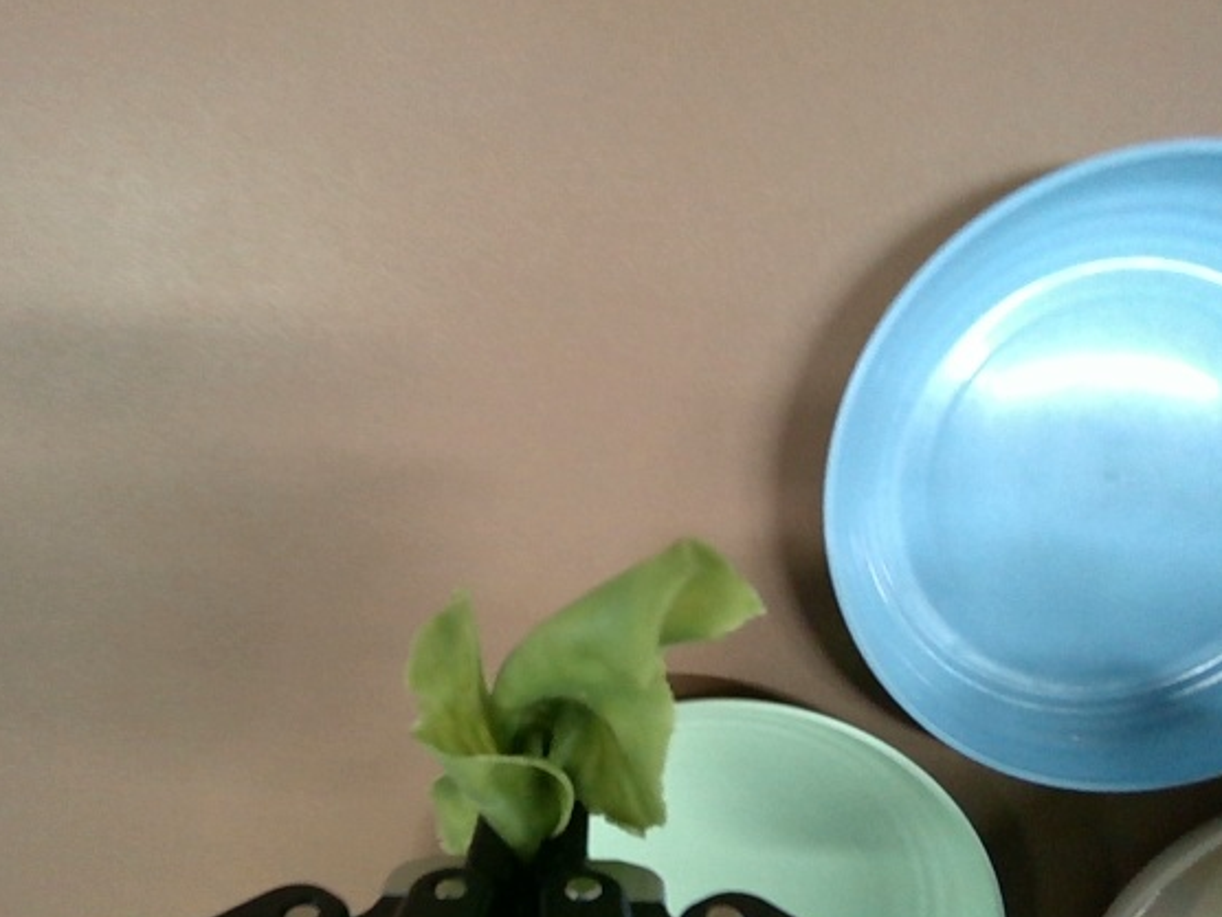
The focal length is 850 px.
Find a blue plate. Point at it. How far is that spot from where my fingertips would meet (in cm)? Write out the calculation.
Where the fingertips would meet: pixel (538, 850), depth ≈ 16.4 cm
Blue plate: pixel (1080, 467), depth ≈ 27.4 cm
Forward = object depth - fingertip depth = 27.4 - 16.4 = 11.0 cm
Right of the fingertips ≈ 16.8 cm
Down from the fingertips ≈ -8.2 cm
Straight-line distance = √(forward² + right² + down²) = √(11.0² + 16.8² + (-8.2)²) = 21.7 cm
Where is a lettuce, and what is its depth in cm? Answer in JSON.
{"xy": [576, 706], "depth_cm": 13.2}
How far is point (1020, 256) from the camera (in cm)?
25.2
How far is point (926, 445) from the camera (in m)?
0.269
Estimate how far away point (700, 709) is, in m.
0.280
